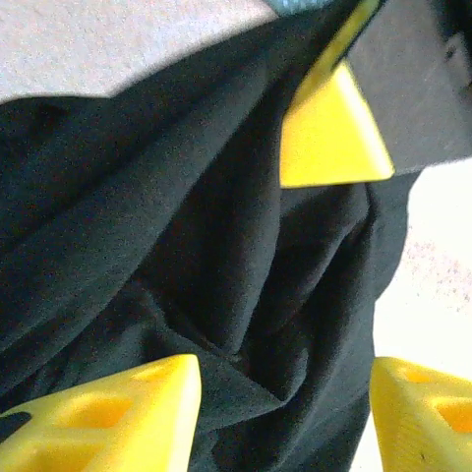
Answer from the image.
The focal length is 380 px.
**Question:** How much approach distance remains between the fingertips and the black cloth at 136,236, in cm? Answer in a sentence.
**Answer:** Looking down the gripper's axis, the fingertips are behind the black cloth at 136,236 by 3.0 centimetres.

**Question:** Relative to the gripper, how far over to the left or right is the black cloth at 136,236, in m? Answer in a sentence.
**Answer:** The TCP must translate sideways to align with the black cloth at 136,236, by 0.043 metres to the left.

